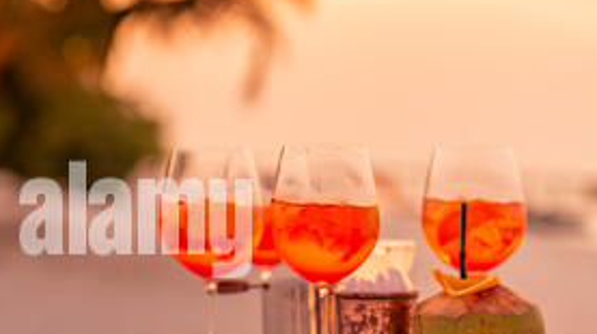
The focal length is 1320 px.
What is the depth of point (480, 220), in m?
2.156
